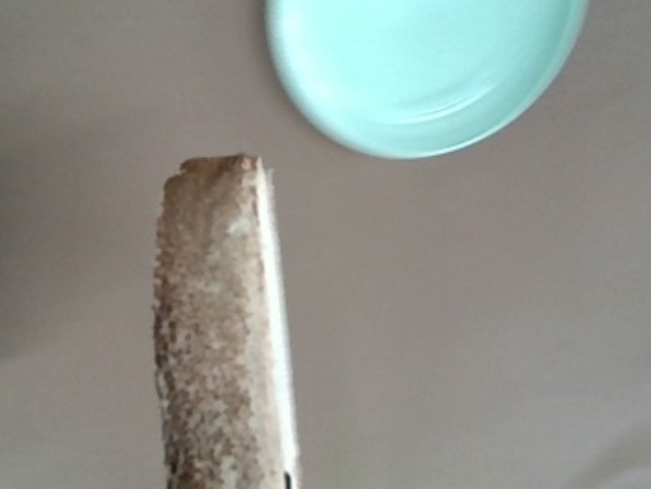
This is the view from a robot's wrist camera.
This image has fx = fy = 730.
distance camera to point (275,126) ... 48.0 centimetres.
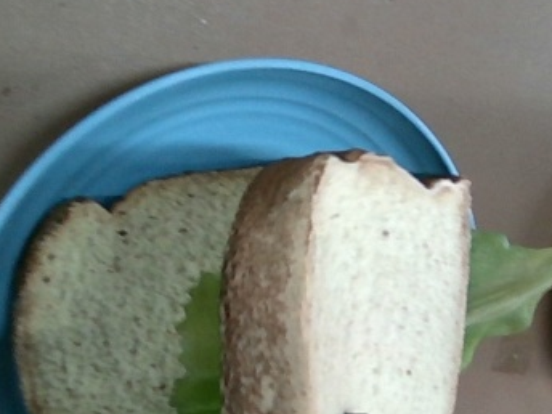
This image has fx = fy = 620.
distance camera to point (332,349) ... 13.6 centimetres.
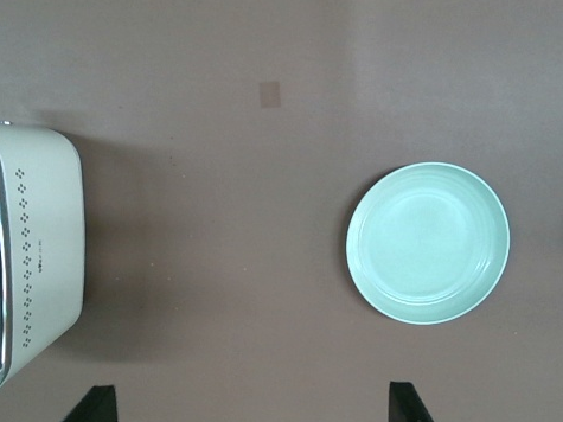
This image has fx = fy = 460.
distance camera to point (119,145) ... 55.0 centimetres.
